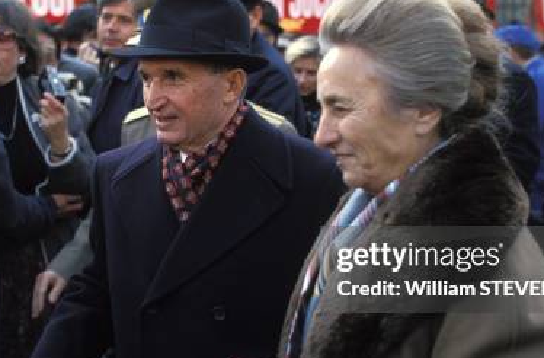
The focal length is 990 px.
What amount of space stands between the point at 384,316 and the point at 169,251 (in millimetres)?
911

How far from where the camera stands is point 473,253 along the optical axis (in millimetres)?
1731

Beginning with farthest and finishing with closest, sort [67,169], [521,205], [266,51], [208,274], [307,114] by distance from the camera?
[307,114], [266,51], [67,169], [208,274], [521,205]

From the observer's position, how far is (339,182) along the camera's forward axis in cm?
265

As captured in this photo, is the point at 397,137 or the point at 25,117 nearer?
the point at 397,137

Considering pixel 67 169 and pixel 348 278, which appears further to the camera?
pixel 67 169

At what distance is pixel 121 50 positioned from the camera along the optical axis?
8.71 feet

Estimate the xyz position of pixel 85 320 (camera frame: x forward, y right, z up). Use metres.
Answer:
(2.71, -0.51, -0.39)

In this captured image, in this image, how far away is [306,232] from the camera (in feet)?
8.52

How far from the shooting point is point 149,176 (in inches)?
105

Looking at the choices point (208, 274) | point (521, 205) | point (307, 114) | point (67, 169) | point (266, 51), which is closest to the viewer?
point (521, 205)

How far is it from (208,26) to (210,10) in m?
0.05

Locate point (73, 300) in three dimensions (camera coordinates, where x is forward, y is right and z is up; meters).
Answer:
(2.76, -0.55, -0.34)

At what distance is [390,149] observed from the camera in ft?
6.40

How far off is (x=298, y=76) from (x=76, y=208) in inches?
110

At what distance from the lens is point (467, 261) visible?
172 centimetres

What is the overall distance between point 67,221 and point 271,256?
173cm

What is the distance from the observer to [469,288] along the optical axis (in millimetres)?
1694

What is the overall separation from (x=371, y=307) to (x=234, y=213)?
837 millimetres

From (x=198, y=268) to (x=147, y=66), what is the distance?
57 cm

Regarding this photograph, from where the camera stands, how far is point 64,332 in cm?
267

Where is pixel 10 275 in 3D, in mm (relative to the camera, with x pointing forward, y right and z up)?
(3950, -1045, -387)

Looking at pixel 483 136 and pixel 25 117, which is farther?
pixel 25 117
